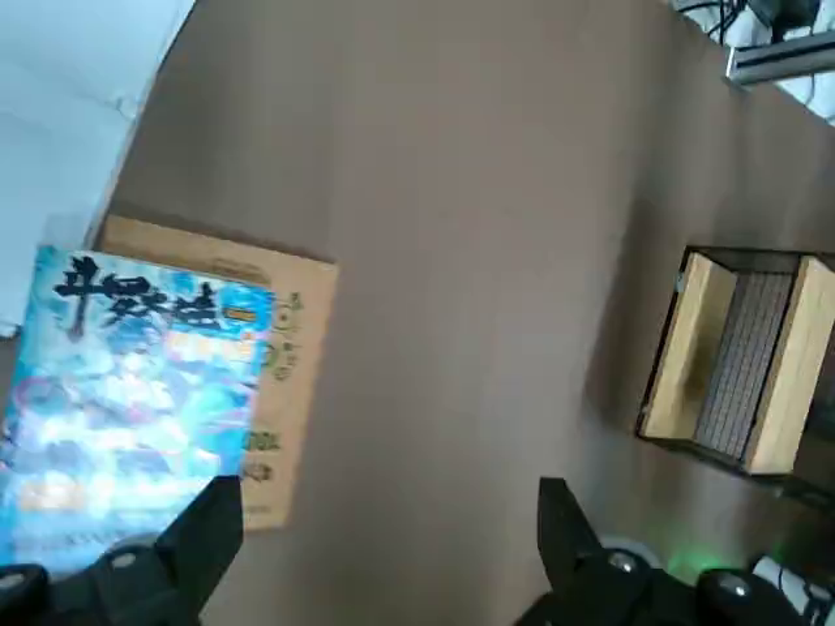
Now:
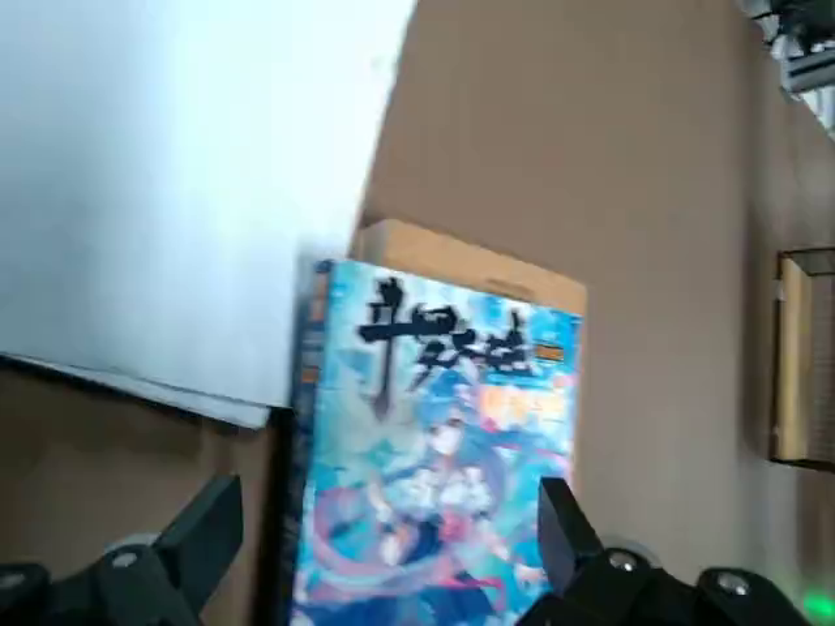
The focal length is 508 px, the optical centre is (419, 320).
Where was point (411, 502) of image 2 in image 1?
[100, 394]
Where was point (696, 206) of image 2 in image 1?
[541, 200]
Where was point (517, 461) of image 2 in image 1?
[201, 383]
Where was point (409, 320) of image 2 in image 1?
[101, 284]
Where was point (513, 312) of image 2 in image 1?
[204, 285]
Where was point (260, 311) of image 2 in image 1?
[10, 267]
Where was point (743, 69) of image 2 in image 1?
[652, 64]
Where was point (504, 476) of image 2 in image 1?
[187, 391]
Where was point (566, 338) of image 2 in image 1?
[260, 306]
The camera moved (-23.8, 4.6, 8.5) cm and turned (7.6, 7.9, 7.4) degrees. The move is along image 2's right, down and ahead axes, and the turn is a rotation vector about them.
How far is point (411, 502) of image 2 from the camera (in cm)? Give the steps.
In image 1: (100, 394)
Lens distortion: small
Corrected for the turn = (100, 394) rotated by (-7.6, -7.9, -7.4) degrees = (-3, 528)
Shift in x = -3 - 411 = -414 px
Pixels from centre = -3 - 419 = -422 px
Depth = (focal length * move right - pixels from centre * move ahead) / shift = (508 * (-23.8) - (-422) * 8.5) / (-414) = (-12090.4 - (-3587)) / (-414) = -8503.4 / (-414) = 20.5 cm
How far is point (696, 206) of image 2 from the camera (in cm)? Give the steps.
In image 1: (541, 200)
Lens distortion: small
Corrected for the turn = (541, 200) rotated by (-7.6, -7.9, -7.4) degrees = (456, 261)
Shift in x = 456 - 696 = -240 px
Pixels from centre = 456 - 419 = 37 px
Depth = (focal length * move right - pixels from centre * move ahead) / shift = (508 * (-23.8) - 37 * 8.5) / (-240) = (-12090.4 - 314.5) / (-240) = -12404.9 / (-240) = 51.7 cm
